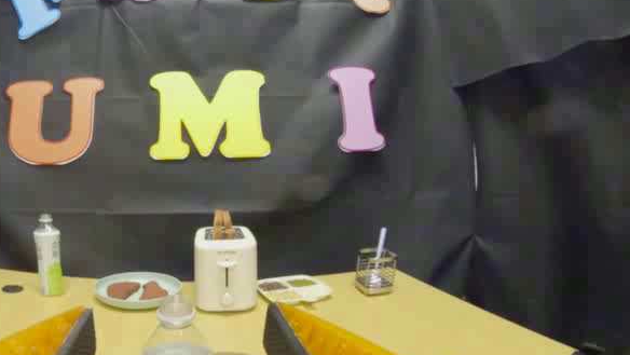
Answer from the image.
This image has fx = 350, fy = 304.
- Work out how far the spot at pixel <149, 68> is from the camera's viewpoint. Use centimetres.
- 85.6cm
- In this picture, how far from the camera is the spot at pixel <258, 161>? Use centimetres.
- 94.2cm
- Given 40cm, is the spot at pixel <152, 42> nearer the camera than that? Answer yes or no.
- No
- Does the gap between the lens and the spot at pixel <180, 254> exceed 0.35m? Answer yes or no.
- Yes
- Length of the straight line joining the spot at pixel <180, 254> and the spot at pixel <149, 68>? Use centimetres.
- 60.5cm
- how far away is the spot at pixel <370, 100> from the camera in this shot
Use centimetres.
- 108.6cm
